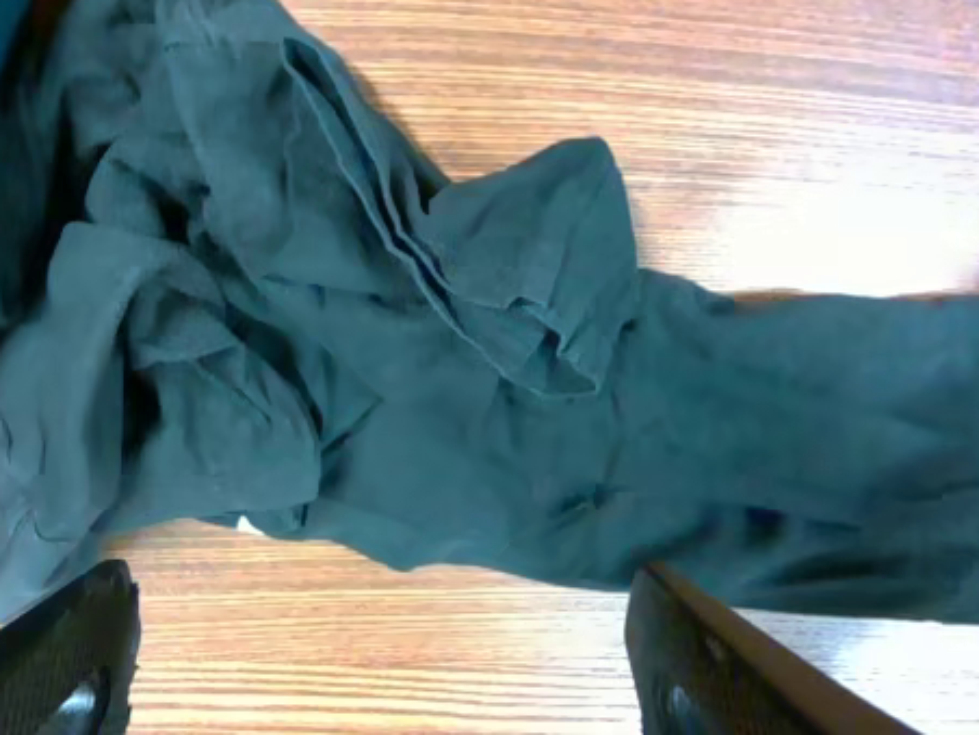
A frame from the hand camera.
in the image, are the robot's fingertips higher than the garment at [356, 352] no
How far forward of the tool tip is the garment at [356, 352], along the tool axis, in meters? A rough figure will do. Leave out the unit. 0.18
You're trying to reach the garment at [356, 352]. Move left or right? left
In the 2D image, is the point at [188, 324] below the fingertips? no
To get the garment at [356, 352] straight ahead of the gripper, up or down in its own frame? down
